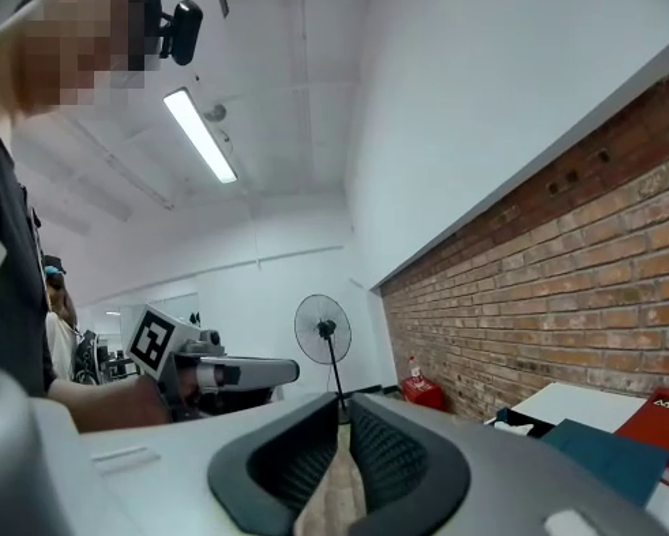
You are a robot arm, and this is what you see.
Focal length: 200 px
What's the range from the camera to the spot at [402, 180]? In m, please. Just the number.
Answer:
1.226
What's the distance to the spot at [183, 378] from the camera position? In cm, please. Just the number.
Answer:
17.0
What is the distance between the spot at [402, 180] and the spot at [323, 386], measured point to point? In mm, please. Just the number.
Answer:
2628
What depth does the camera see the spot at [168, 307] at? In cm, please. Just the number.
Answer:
278.7
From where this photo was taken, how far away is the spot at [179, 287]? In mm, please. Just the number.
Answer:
2838
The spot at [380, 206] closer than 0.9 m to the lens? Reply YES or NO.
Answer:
NO.
